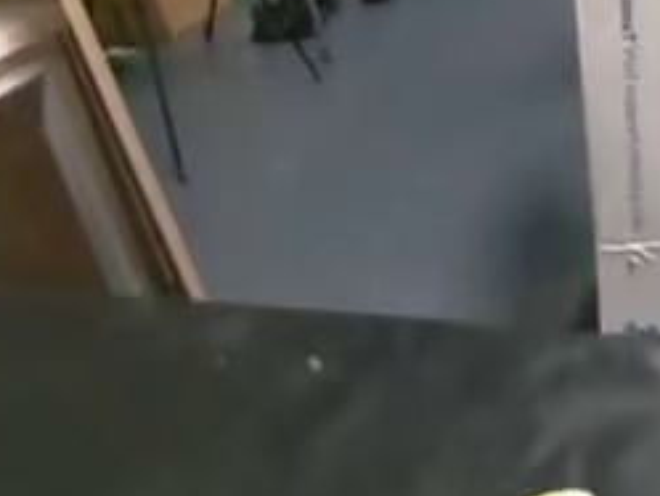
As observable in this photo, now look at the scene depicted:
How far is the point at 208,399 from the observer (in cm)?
41.6

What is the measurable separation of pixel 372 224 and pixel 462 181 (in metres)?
0.30

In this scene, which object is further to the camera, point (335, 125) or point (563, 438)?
point (335, 125)

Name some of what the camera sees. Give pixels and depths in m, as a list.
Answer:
- tall white cardboard box (624,72): 0.952 m

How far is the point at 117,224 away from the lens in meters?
1.30

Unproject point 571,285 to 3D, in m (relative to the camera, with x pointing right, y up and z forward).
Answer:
(0.521, -0.077, 1.843)

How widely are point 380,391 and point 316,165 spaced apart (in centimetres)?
228.6

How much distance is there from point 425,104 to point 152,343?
100.05 inches

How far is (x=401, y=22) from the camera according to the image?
3.74 m

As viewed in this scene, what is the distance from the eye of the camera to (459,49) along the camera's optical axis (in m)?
3.33

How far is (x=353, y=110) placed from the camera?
2.98 m

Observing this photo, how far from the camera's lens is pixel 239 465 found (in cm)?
37.3

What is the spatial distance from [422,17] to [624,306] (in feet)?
9.26

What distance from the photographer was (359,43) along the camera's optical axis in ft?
11.76

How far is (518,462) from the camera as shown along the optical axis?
0.33 meters

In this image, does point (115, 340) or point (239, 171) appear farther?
point (239, 171)

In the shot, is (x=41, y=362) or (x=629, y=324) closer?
(x=41, y=362)

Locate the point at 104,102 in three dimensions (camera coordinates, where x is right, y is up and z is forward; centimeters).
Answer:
(-25.4, 16.7, 112.0)
